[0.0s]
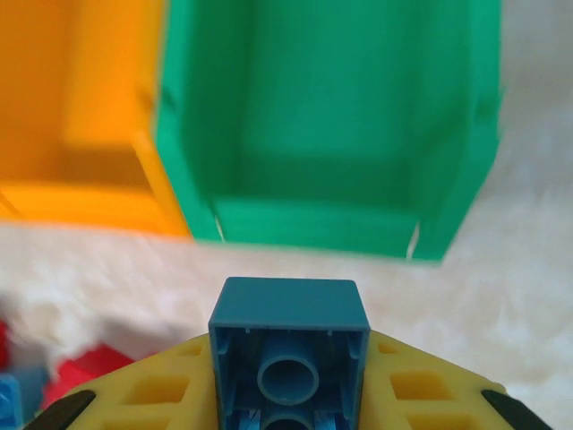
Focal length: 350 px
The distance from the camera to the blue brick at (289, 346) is 72 millimeters.
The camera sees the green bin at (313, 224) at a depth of 161 millimeters.
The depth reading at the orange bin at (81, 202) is 180 millimeters.
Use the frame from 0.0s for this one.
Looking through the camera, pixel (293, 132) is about 203 millimeters away.
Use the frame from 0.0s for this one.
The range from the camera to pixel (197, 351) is 79 millimeters.
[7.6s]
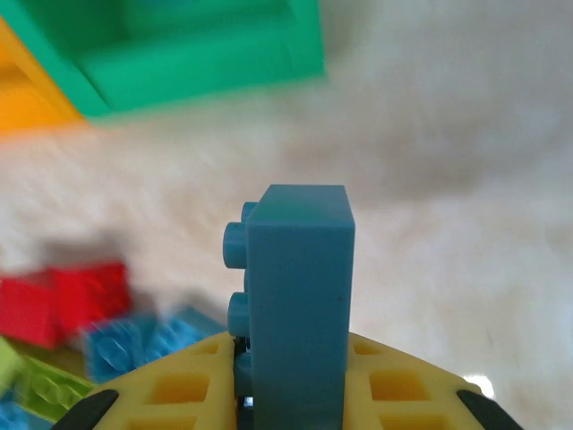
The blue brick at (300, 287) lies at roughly 68 millimeters from the camera.
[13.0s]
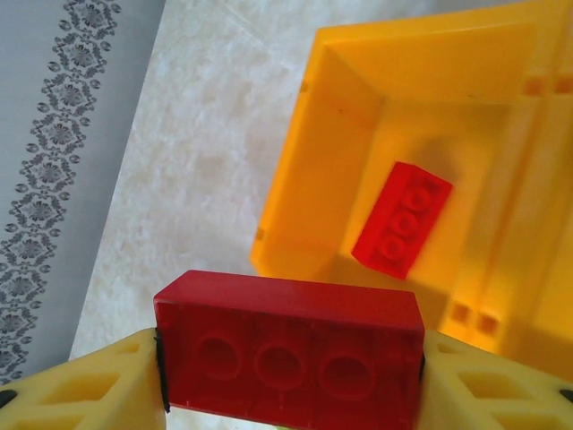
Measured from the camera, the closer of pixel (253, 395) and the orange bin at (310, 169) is pixel (253, 395).
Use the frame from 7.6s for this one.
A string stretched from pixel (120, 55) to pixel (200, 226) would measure 92 millimeters.
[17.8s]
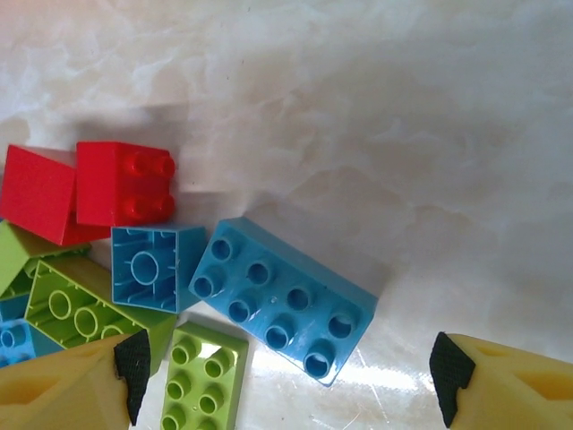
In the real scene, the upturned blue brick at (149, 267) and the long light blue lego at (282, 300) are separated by 56 millimeters, point to point.
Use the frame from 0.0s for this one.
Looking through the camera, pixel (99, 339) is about 223 millimeters away.
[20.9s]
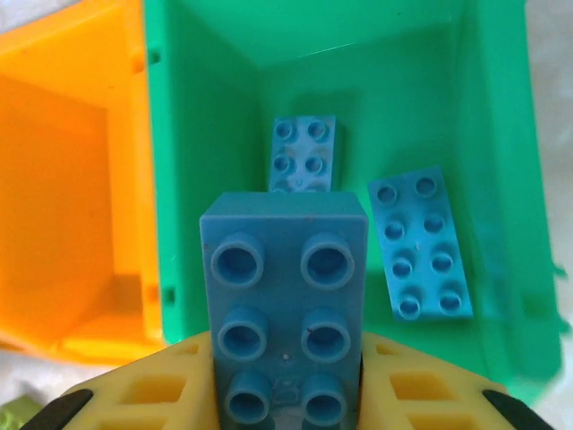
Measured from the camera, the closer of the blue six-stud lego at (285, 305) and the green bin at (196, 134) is the blue six-stud lego.
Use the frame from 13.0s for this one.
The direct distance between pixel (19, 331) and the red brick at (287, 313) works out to 643 millimeters.
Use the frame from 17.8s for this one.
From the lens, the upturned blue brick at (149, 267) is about 140 millimeters away.
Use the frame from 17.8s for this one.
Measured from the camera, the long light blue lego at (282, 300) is 124 millimeters away.
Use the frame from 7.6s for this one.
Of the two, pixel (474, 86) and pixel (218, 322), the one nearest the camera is pixel (474, 86).
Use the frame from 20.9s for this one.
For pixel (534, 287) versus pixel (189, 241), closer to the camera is pixel (534, 287).
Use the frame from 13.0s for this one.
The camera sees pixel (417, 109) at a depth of 236 millimeters.
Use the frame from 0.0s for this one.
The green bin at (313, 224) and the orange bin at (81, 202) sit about 120 millimeters from each other.
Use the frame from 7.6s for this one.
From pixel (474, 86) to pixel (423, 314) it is 115 millimeters.
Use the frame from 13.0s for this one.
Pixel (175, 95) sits 455 millimeters from the camera.
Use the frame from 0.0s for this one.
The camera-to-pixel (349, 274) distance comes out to 198 millimeters.
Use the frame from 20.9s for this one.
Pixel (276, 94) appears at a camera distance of 194 millimeters.
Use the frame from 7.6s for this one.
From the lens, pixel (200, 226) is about 199 millimeters away.
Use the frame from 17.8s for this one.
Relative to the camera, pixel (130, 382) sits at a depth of 85 millimeters.
